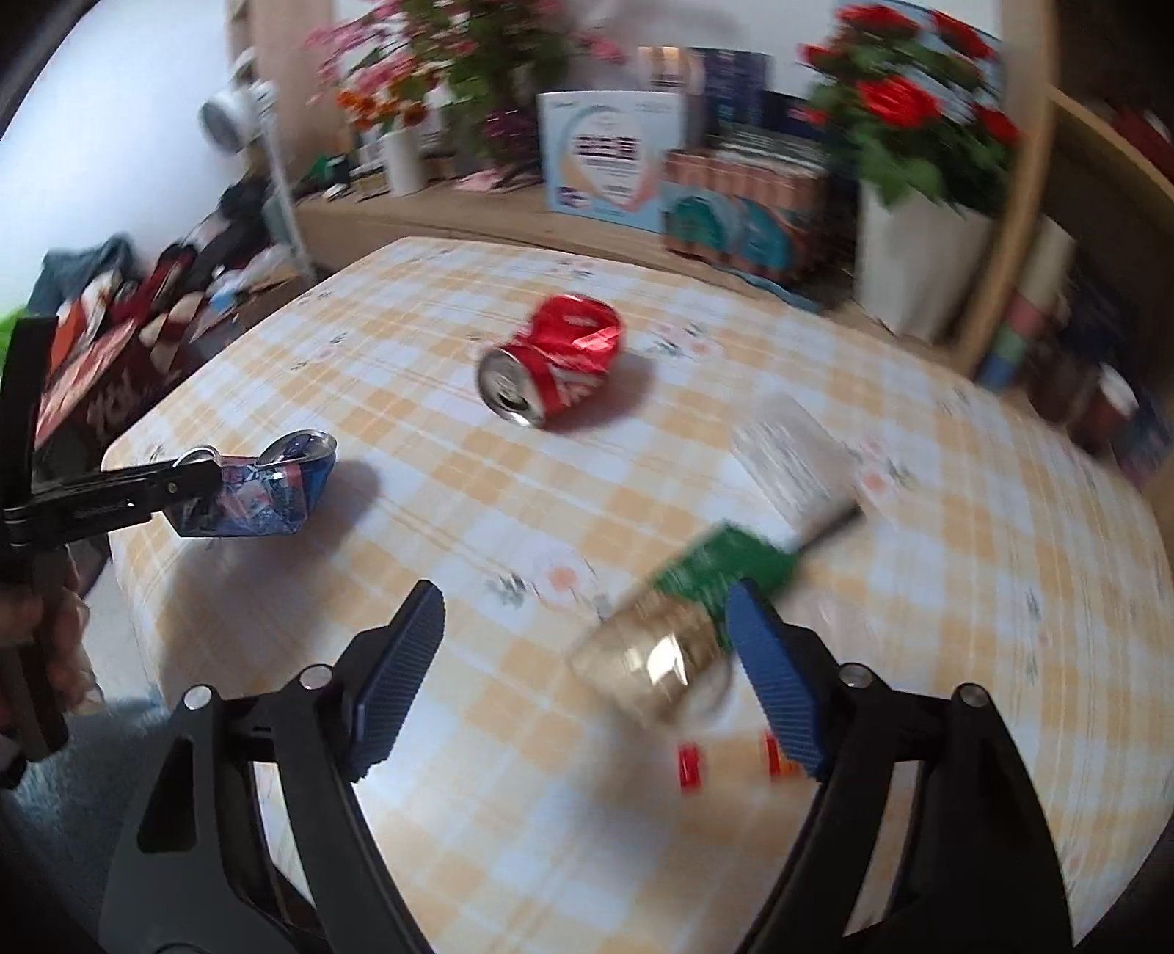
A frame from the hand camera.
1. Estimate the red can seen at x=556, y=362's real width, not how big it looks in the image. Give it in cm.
Roughly 10.6 cm.
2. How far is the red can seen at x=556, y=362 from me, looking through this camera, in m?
That's 0.260 m.
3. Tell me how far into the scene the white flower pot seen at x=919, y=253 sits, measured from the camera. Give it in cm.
It's roughly 35.2 cm from the lens.
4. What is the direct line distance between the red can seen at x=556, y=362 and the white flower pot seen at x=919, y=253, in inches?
It's about 16.8 in.
